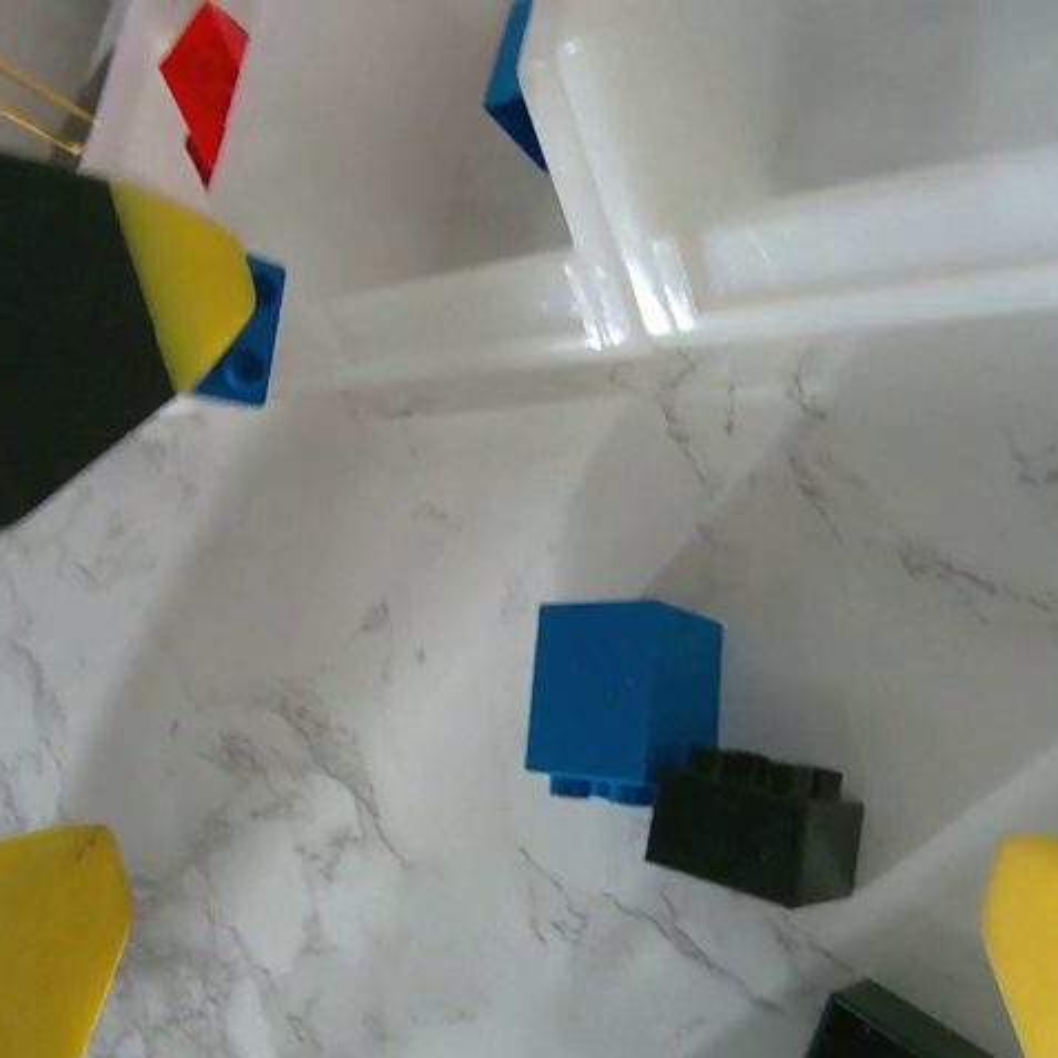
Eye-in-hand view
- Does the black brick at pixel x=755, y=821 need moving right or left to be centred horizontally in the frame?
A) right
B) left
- B
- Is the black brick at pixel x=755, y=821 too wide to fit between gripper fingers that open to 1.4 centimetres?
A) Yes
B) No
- A
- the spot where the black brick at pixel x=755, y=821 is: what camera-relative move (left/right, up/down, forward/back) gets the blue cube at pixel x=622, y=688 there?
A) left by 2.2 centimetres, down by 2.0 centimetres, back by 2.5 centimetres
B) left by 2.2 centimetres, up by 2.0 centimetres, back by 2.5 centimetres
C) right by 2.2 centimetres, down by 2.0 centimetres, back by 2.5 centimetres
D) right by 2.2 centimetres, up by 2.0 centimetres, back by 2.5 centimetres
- C
